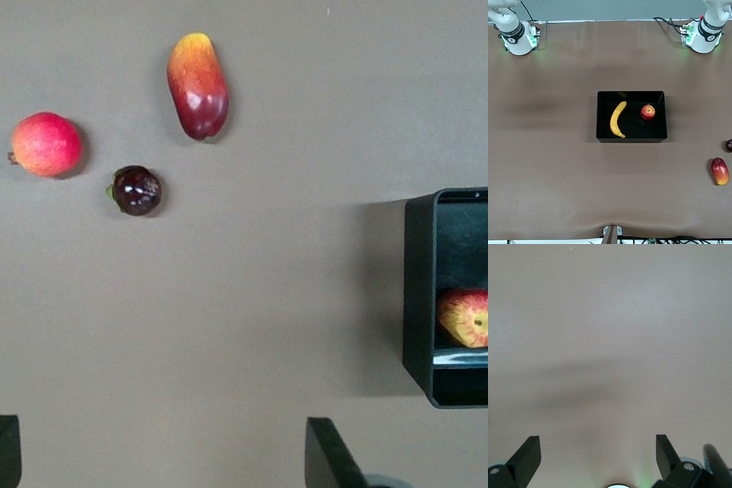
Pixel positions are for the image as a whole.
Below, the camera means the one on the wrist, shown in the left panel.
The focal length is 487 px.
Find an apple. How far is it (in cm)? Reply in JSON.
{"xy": [473, 317], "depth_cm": 55.4}
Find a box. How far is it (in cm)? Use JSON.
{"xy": [417, 306], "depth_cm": 56.5}
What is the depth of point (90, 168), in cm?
62.0
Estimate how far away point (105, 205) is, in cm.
62.5
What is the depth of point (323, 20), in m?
0.586
